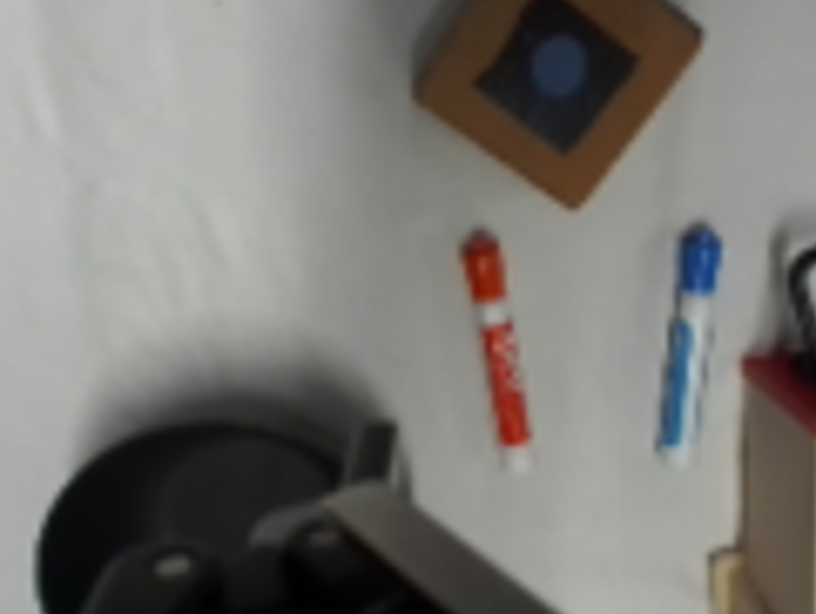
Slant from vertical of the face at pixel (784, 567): 1°
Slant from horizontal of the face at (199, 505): 1°
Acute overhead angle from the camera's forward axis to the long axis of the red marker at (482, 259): 12°
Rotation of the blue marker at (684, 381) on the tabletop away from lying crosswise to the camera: 88°
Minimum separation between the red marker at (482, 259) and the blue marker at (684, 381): 6.9 cm
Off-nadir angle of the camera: 19°
